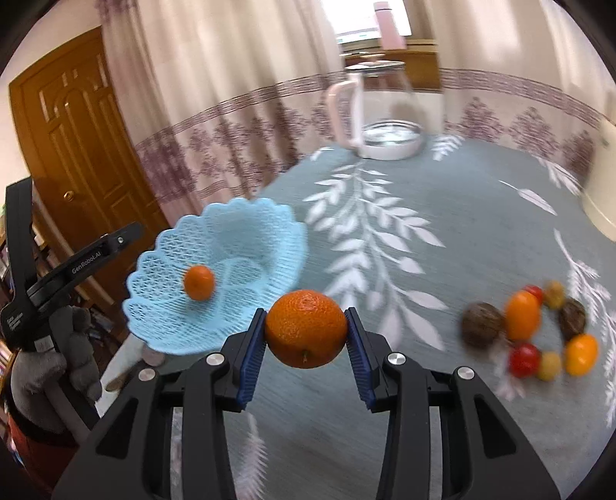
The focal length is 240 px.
Question: What distance separates the larger orange at 306,328 from the camera?
Answer: Close to 96 millimeters.

Question: what is distance of the matt woven tablecloth at 442,239 to the camera
Answer: Looks like 239 millimeters.

Question: i need the depth for the surface at 224,249
Answer: Maybe 305 millimeters.

Question: In terms of distance from the camera, does the surface at 363,265 exceed the surface at 284,83?
Answer: No

Question: From this vantage point, how far off is the surface at 223,360?
Answer: That's 73 millimeters.

Question: Between the matt woven tablecloth at 442,239 and the surface at 284,83, what's the distance?
Answer: Roughly 628 millimeters.

Question: Can you tell if the surface at 507,277 is more than 80 millimeters away from the camera?
Answer: Yes

